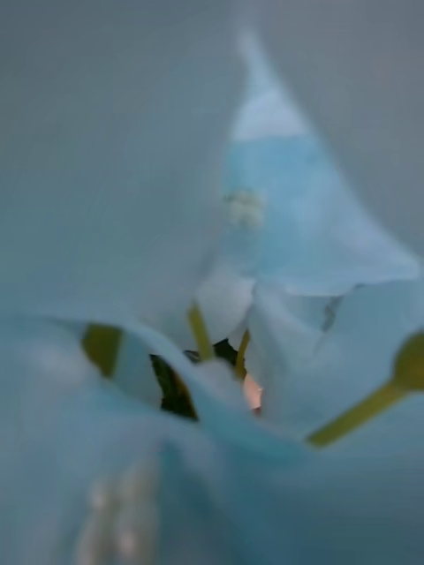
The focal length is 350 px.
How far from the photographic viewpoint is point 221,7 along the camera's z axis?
0.100 m

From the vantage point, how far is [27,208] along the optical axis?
11.9 centimetres

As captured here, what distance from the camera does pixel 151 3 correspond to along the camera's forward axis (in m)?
0.101
